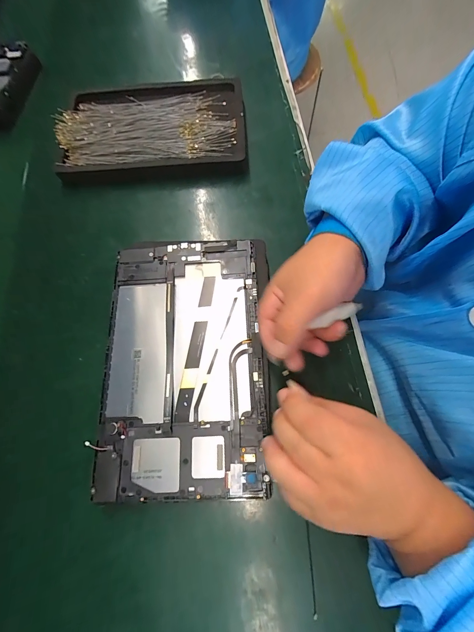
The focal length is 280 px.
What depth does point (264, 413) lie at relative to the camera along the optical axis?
242 millimetres

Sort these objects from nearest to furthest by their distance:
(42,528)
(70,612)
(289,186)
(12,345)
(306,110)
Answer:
(70,612)
(42,528)
(12,345)
(289,186)
(306,110)

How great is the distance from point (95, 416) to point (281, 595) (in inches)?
8.64

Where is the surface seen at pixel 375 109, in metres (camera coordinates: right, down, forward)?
(0.962, -1.426, 1.910)

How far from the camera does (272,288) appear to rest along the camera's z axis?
22.5 centimetres

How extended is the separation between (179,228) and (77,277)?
134 millimetres

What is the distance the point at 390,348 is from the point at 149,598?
0.299 metres

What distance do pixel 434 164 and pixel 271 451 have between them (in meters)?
0.255

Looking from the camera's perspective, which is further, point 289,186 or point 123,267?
point 289,186

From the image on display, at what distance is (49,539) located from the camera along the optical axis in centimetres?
24.7

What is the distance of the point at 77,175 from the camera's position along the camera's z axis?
1.160 ft

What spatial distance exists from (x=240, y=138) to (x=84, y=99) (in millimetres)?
240

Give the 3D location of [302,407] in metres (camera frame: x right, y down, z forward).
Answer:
(0.045, 0.063, 0.190)

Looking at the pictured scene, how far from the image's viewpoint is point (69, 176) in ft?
1.157

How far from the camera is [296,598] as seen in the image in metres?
0.219

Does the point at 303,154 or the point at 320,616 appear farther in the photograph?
the point at 303,154

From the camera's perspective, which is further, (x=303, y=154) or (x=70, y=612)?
(x=303, y=154)

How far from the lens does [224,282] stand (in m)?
0.286

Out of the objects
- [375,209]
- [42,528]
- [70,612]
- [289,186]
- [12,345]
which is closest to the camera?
[375,209]

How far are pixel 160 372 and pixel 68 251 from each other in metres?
0.203

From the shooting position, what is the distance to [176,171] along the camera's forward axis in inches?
13.92

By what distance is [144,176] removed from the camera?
0.355m

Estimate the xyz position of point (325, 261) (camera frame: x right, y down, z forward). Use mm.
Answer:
(66, -41, 205)
